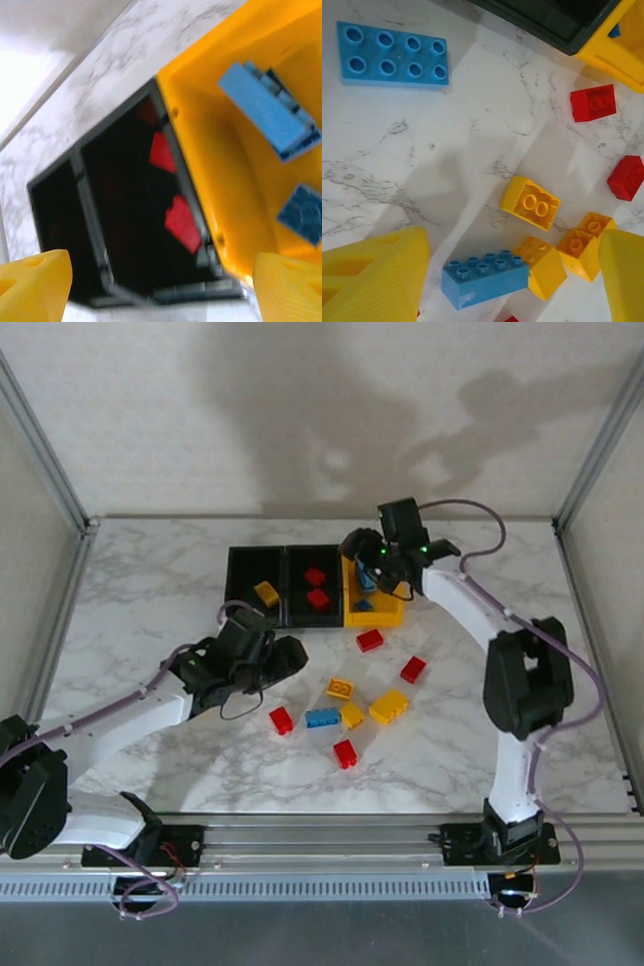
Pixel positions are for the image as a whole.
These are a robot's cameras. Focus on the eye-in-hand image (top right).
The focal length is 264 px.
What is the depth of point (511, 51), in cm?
23.1
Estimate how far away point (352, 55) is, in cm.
14.6
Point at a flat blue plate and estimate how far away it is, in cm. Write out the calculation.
Location: (392, 55)
Edges: (338, 52), (448, 58)
Span in pixels = √((448 - 338)² + (58 - 52)²) = 110 px
Physical span ≈ 6.3 cm
Depth = focal length × physical span / span in pixels = 264 × 6.3 / 110 = 15.1 cm
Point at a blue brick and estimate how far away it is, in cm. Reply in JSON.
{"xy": [486, 276], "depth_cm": 19.3}
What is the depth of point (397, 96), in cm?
18.0
